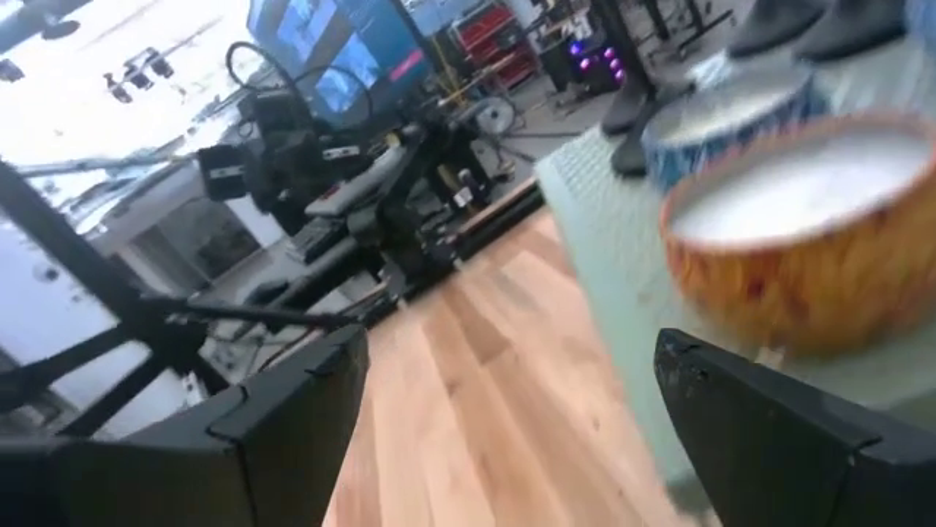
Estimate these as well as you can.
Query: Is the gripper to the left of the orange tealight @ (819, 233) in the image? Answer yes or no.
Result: Yes.
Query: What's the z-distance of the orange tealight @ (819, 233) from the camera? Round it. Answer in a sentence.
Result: That's 4 inches.
